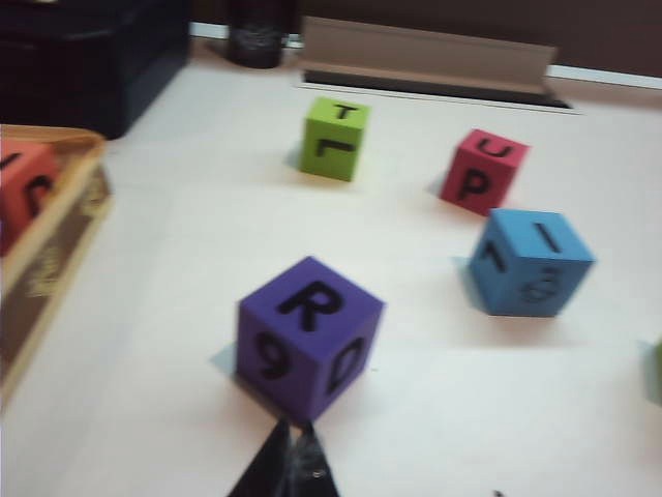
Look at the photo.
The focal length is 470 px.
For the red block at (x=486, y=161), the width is 4.8 centimetres.
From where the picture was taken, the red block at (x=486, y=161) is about 37.4 centimetres away.
